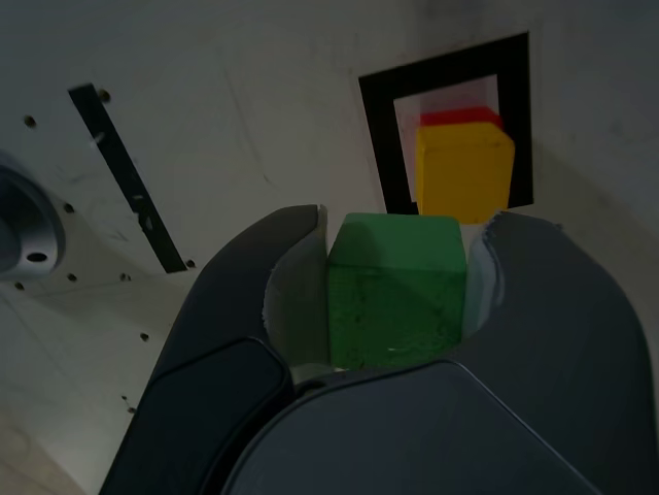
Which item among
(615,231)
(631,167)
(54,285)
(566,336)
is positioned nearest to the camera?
(566,336)

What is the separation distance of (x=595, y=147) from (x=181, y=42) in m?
0.266

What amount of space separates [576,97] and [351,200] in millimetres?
150

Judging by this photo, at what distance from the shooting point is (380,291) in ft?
0.341

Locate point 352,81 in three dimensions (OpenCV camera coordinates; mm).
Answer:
(16, -102, 247)

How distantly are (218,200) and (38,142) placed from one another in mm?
138

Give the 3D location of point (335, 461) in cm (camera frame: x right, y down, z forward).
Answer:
(0.1, 2.7, 5.2)

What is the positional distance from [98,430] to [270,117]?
428 millimetres

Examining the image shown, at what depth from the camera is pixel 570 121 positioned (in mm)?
243

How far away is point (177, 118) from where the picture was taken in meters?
0.270

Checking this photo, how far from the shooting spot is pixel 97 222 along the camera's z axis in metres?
0.320

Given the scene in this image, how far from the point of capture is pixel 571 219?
273 mm

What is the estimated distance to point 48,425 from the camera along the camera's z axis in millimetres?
471

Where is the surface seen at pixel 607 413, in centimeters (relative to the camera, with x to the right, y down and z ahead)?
(3.8, 2.2, 5.3)

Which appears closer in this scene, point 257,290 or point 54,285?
point 257,290

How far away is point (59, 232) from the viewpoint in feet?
1.062

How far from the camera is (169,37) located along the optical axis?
246 millimetres

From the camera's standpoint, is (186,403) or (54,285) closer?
(186,403)

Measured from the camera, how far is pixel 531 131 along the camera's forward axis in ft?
0.817

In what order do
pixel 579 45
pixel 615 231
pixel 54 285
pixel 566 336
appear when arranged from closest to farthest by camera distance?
pixel 566 336, pixel 579 45, pixel 615 231, pixel 54 285

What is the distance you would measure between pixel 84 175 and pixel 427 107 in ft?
0.829

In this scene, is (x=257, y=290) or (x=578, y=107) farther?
(x=578, y=107)

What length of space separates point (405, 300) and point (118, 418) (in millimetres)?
464
